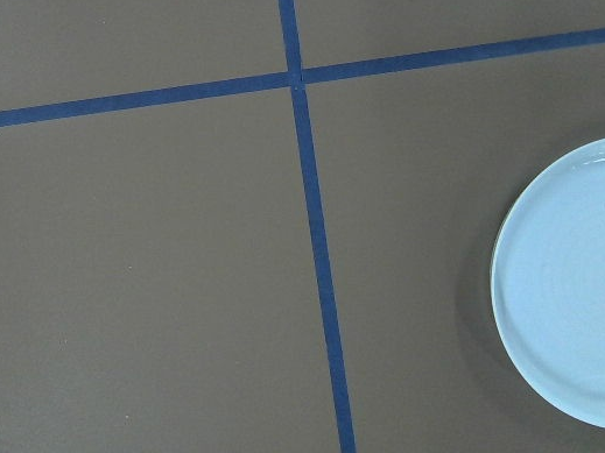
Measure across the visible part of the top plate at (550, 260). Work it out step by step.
Real size ≈ 15.2 cm
Opposite edges: (549, 167), (549, 402)
Size in pixels = 402 − 167 = 235 px
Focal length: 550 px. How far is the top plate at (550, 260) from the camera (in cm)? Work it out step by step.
Depth = focal length × real size / size in pixels = 550 × 15.2 / 235 = 35.6 cm
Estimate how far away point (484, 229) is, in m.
0.362
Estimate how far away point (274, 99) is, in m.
0.362
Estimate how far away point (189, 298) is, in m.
0.362
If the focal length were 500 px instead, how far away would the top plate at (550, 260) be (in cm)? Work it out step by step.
Depth = focal length × real size / size in pixels = 500 × 15.2 / 235 = 32.3 cm
